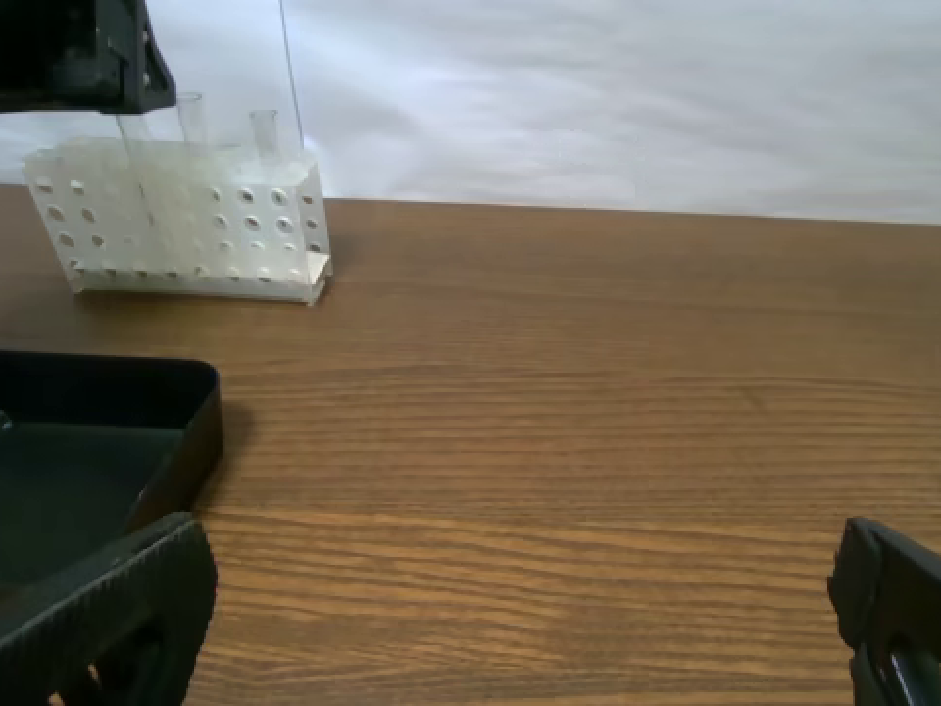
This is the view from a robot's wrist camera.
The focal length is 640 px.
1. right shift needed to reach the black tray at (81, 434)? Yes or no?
No.
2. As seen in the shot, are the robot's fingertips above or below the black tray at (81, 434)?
In the shot, the robot's fingertips are below the black tray at (81, 434).
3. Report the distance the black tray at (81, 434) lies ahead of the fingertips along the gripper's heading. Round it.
Along the gripper's pointing direction, the black tray at (81, 434) lies ahead of the fingertips by 7 inches.
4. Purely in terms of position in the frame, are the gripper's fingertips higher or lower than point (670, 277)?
In the frame, the gripper's fingertips appear lower than point (670, 277).
